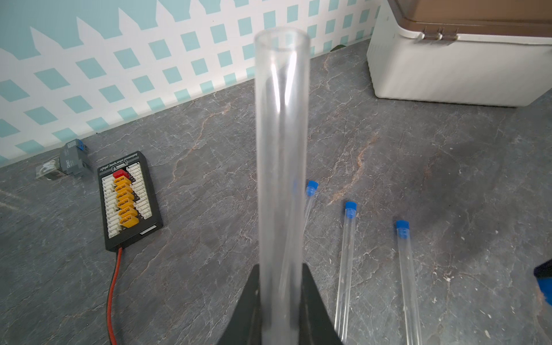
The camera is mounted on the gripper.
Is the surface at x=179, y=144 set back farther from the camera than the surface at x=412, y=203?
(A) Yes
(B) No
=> A
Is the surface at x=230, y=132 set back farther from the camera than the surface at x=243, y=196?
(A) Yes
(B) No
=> A
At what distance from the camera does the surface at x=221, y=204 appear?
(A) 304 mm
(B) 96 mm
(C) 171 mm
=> A
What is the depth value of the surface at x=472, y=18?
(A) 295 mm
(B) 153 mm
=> A
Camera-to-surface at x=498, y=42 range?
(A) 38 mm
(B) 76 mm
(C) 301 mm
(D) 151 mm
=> C
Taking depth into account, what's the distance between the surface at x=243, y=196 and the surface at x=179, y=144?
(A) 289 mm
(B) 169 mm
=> B
